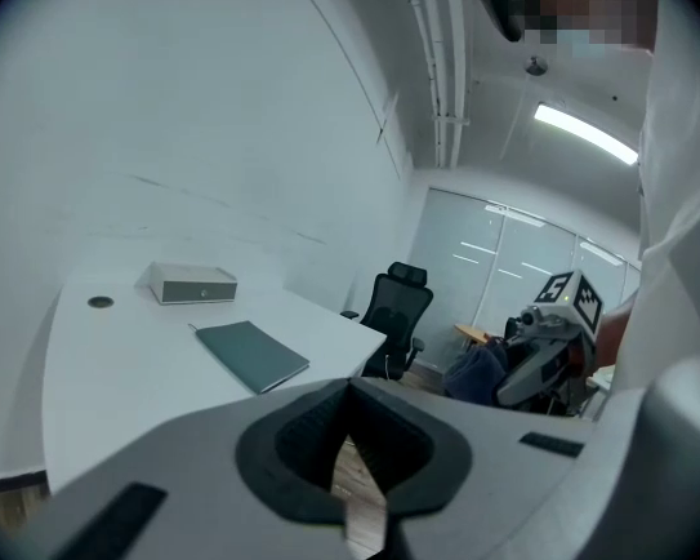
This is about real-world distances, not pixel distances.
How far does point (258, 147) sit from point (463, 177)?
2.472 meters

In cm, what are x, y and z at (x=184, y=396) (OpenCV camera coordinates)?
(-22.8, 16.2, 19.3)

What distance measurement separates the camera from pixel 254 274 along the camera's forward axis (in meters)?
0.776

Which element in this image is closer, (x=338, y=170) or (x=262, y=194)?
(x=262, y=194)

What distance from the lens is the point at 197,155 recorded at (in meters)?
0.423

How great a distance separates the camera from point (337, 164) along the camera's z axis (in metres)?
1.006

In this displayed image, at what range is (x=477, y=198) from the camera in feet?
6.783

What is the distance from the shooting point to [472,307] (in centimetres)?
209.8

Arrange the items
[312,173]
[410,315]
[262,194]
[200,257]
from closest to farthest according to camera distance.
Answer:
[200,257] → [262,194] → [312,173] → [410,315]

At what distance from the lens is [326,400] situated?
85mm

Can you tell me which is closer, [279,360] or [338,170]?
[279,360]

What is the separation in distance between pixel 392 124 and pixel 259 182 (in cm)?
141.8

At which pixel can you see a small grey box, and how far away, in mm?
(192, 284), 439 mm

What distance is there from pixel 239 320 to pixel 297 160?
70.2 centimetres

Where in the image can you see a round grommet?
[101,301]

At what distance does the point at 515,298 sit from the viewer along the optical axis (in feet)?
6.305

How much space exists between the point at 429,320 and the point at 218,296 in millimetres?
2274

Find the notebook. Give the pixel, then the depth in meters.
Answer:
(250, 355), 0.337 meters

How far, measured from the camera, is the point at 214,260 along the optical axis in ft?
1.965

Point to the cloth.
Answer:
(480, 372)

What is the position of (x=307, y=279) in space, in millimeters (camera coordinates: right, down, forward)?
(-249, -4, 1122)

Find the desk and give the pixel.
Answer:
[112,369]
